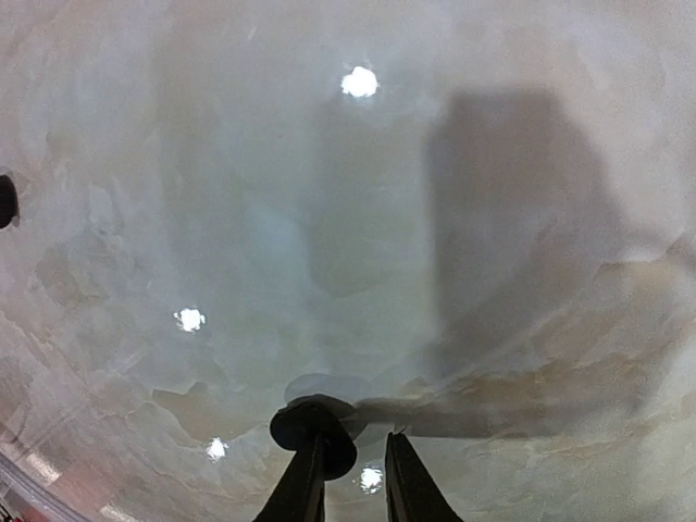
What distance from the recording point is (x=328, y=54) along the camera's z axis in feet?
0.239

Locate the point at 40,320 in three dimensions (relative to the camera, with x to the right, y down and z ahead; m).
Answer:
(-0.145, 0.028, 0.130)

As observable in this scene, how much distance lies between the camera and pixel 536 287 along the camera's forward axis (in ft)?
0.260

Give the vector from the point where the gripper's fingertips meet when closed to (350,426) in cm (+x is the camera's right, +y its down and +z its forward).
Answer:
(-0.1, -0.2, 1.1)

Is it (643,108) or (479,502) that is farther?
(479,502)

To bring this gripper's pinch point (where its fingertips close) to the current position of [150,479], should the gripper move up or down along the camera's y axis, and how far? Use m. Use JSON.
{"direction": "down", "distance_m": 0.061}

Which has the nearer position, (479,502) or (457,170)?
(457,170)

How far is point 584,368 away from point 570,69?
7.4 cm

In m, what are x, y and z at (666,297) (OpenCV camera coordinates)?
(0.082, 0.010, 0.071)

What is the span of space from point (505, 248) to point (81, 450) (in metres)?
0.249

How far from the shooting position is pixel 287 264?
9.1cm

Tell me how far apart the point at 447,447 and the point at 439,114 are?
0.092 m

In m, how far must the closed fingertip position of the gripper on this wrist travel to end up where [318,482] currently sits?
0.014

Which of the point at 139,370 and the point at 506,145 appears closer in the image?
the point at 506,145

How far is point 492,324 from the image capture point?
0.277 ft

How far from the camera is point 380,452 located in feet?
0.346

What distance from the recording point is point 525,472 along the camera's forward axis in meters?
0.097

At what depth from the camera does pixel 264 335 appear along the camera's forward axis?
0.100 metres

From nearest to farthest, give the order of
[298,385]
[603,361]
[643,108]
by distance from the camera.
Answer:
[643,108] < [603,361] < [298,385]

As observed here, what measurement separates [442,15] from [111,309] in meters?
0.134

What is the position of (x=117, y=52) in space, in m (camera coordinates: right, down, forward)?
(-0.068, -0.060, 0.082)

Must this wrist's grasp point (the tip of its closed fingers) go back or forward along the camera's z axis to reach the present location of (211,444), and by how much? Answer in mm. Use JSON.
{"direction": "forward", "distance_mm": 30}

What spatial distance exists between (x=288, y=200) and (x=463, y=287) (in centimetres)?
4.6

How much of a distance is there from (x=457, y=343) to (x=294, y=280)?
0.143 ft

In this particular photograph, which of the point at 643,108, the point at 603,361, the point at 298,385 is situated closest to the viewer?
the point at 643,108

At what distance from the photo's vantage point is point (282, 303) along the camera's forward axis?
0.095 metres

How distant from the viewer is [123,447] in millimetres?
145
